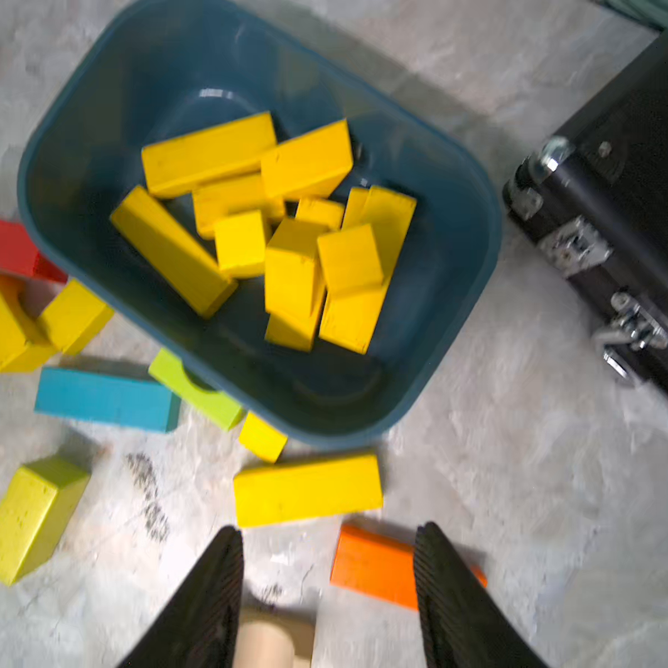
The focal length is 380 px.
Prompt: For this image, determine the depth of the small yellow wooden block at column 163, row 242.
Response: 245 mm

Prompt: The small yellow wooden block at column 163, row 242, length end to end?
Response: 93 mm

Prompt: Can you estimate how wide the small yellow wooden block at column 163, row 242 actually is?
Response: 31 mm

